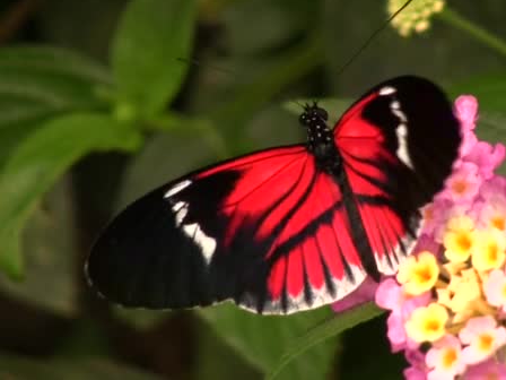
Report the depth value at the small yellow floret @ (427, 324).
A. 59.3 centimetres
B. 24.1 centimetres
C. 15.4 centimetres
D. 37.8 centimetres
B
